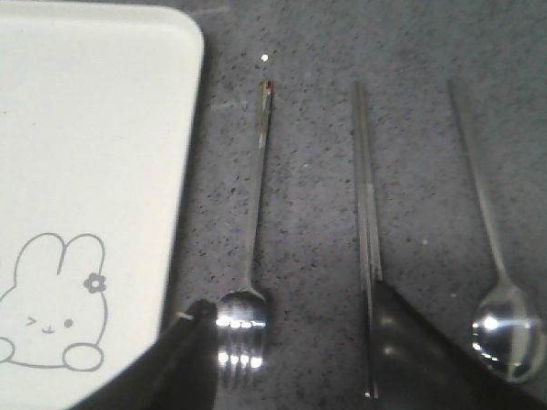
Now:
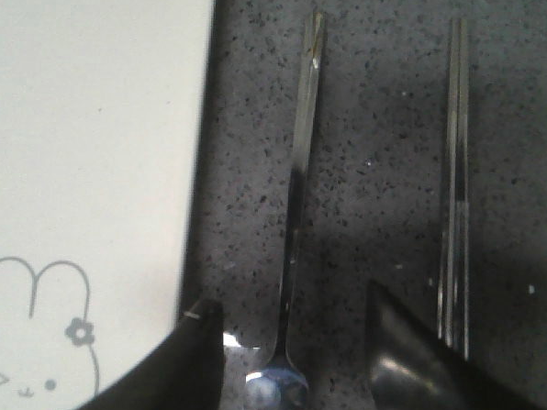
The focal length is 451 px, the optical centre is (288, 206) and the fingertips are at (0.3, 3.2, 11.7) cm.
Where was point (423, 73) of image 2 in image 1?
[337, 113]
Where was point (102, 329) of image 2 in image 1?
[112, 280]
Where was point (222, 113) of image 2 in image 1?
[205, 138]
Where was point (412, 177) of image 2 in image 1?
[335, 173]
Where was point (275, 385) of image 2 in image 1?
[242, 303]
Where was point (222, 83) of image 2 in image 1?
[205, 121]
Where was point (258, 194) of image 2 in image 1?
[229, 187]
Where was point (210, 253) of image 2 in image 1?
[195, 226]
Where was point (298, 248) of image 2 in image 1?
[258, 220]
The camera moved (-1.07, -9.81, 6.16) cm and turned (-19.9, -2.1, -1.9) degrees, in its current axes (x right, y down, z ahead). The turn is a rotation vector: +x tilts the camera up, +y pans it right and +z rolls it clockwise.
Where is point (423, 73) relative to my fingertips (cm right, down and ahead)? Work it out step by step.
Same point in image 1: (337, 113)
Lens distortion: small
With the camera's turn undone = (337, 113) rotated by (19.9, 2.1, 1.9) degrees = (369, -70)
Disparity in y = -70 - 73 = -143 px
Pixels from centre = -70 - 206 = -276 px
Depth = (focal length · move down - pixels from centre · move ahead) / disparity = (451 · (-9.81) - (-276) · 6.16) / (-143) = (-4424.31 - (-1700.16)) / (-143) = -2724.15 / (-143) = 19.1 cm
Right of the camera = (x - centre x) · depth / focal length = (423 - 288) · 19.1 / 451 = 5.7 cm
Down from the camera = (y - centre y) · depth / focal length = (73 - 206) · 19.1 / 451 = -5.6 cm
Offset = (right, down, depth) - fingertips = (5.7, -5.6, 19.1) - (0.3, 3.2, 11.7) = (5.4, -8.8, 7.4) cm
Would closing now pinch that exact spot? no
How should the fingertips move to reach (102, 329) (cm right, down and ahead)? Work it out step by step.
Same point in image 1: (112, 280)
Lens distortion: small
With the camera's turn undone = (112, 280) rotated by (19.9, 2.1, 1.9) degrees = (130, 116)
Disparity in y = 116 - 329 = -213 px
Pixels from centre = 116 - 206 = -90 px
Depth = (focal length · move down - pixels from centre · move ahead) / disparity = (451 · (-9.81) - (-90) · 6.16) / (-213) = (-4424.31 - (-554.4)) / (-213) = -3869.91 / (-213) = 18.2 cm
Right of the camera = (x - centre x) · depth / focal length = (102 - 288) · 18.2 / 451 = -7.5 cm
Down from the camera = (y - centre y) · depth / focal length = (329 - 206) · 18.2 / 451 = 5.0 cm
Offset = (right, down, depth) - fingertips = (-7.5, 5.0, 18.2) - (0.3, 3.2, 11.7) = (-7.8, 1.8, 6.5) cm
Would closing now pinch that exact spot? no
